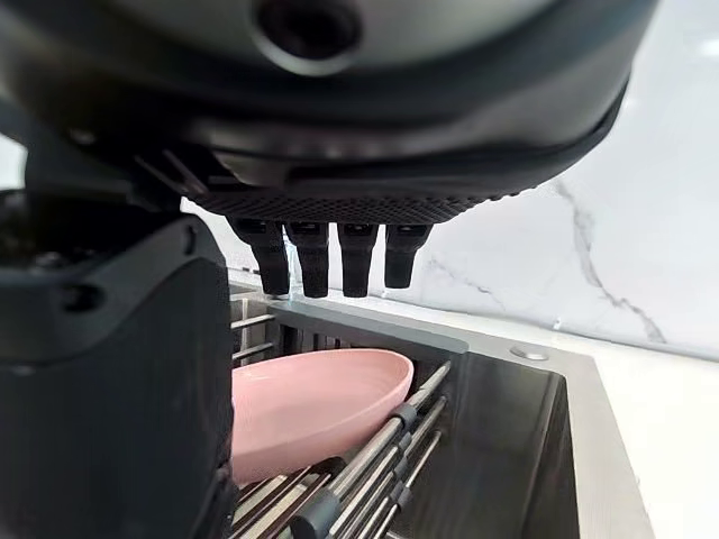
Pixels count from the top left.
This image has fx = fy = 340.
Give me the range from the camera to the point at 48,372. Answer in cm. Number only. 4.3
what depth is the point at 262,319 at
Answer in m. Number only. 0.371
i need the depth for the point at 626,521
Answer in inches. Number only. 4.4
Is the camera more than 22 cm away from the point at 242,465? No.
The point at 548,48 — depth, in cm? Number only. 4.4
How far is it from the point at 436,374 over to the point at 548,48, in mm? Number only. 236
